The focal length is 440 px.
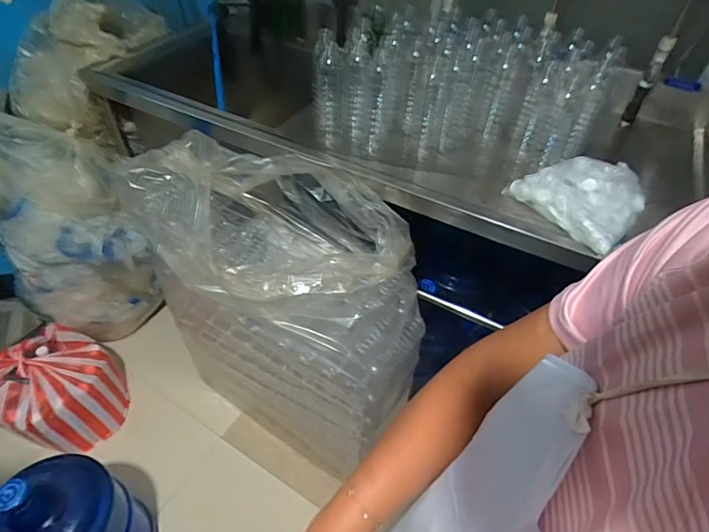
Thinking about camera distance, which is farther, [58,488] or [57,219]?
[57,219]

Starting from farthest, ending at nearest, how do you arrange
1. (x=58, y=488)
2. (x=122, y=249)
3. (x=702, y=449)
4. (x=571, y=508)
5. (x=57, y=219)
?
(x=122, y=249) > (x=57, y=219) > (x=58, y=488) > (x=571, y=508) > (x=702, y=449)

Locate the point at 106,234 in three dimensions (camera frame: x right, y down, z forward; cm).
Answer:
(-72.7, -9.4, 128.3)

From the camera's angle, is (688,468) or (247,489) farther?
(247,489)

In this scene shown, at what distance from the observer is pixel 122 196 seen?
94.1 centimetres

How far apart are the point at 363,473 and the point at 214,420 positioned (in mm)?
1170

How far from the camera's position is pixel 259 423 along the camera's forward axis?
136.8 cm

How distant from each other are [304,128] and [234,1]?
68.6 centimetres

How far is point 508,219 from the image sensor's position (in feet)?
2.684

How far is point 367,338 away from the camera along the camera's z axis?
86.1cm

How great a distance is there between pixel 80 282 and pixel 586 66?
1.457 metres

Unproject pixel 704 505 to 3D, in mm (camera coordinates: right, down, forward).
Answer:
(146, 100, 183)

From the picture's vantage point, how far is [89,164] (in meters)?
1.224

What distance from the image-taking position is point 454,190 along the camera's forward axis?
2.860ft

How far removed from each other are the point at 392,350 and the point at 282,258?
1.223ft

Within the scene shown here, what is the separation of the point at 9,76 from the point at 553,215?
54.75 inches

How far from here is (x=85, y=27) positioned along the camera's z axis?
1167 mm

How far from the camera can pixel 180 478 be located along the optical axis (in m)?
1.337

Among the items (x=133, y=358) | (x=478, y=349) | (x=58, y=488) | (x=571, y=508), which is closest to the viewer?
(x=571, y=508)

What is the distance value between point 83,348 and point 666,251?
1.482 m

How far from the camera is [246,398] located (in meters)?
1.313

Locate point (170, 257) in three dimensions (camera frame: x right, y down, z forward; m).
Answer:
(-0.389, -0.018, 0.926)

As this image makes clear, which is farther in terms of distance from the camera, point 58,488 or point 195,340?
point 195,340
